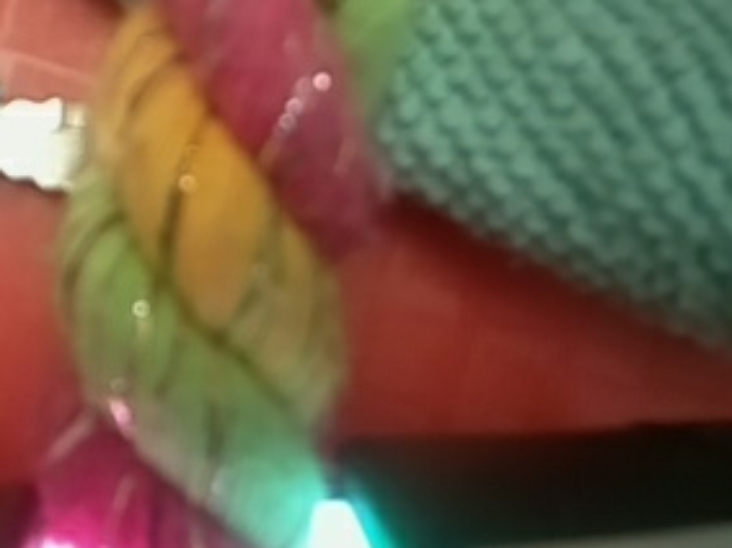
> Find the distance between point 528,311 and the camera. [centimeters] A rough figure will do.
Point 528,311 sits about 7 cm away.
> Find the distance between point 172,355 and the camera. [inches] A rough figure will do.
I'd estimate 2 in.
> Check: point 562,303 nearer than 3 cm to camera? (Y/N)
N.
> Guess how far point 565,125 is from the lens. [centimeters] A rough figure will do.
Point 565,125 sits about 5 cm away.
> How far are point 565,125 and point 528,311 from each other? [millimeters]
That's roughly 21 mm.
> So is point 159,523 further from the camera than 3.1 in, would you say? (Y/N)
N.
